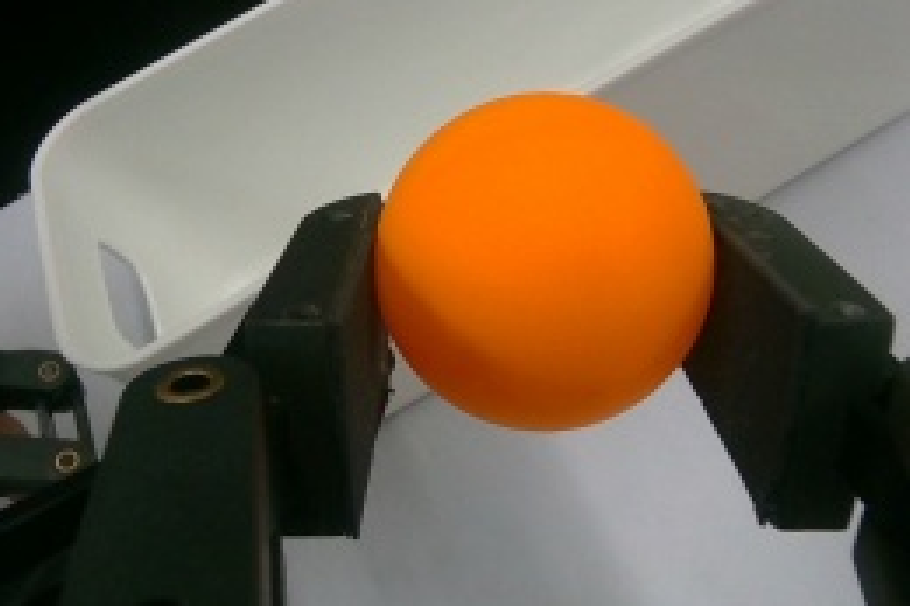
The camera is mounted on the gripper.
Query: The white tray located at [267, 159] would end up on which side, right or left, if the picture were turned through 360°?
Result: left
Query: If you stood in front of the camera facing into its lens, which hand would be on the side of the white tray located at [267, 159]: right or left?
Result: right
